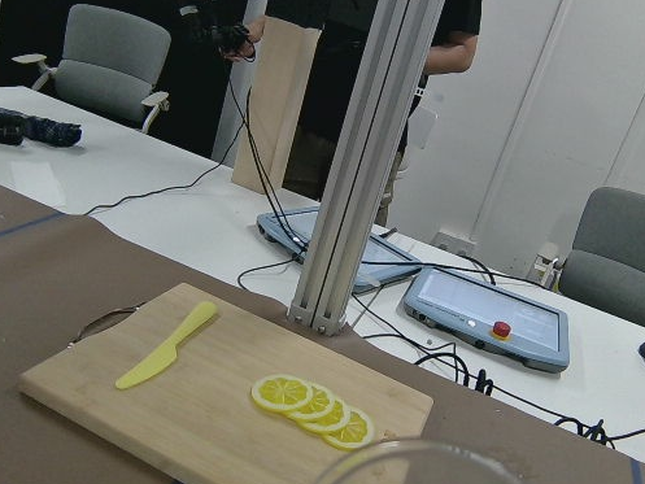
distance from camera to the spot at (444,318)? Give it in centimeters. ~103.0 cm.
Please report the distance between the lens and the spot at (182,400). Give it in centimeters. ~55.8 cm.
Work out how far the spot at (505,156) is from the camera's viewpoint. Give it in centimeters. ~246.9 cm.
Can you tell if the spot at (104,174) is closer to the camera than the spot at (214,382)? No.
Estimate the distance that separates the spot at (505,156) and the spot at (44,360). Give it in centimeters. ~219.5 cm.
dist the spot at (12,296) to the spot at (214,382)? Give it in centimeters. ~25.1 cm.
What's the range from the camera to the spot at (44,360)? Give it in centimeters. ~58.8 cm.
